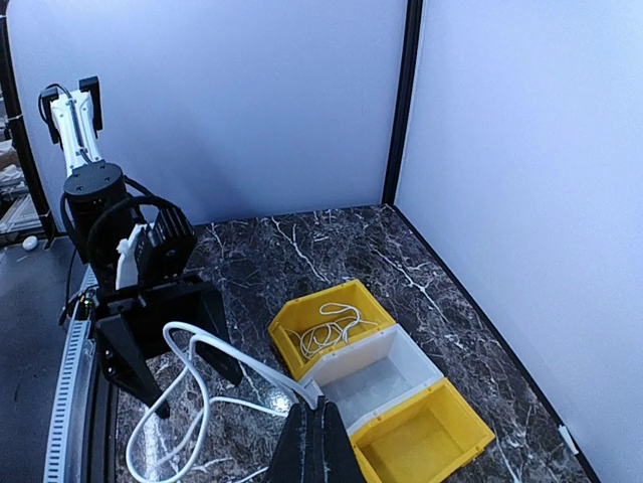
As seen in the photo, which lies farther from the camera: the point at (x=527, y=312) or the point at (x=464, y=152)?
The point at (x=464, y=152)
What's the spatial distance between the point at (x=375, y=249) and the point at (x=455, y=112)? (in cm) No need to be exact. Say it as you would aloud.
Thirty-eight centimetres
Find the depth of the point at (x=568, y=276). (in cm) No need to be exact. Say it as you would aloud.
Forty-six centimetres
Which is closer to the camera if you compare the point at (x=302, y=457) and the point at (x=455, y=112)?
The point at (x=302, y=457)
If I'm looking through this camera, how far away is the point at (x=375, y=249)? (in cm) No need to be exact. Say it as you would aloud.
Eighty-three centimetres
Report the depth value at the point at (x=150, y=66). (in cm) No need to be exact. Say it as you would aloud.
Sixty-six centimetres
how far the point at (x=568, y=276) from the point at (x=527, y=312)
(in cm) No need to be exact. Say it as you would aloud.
Twelve centimetres
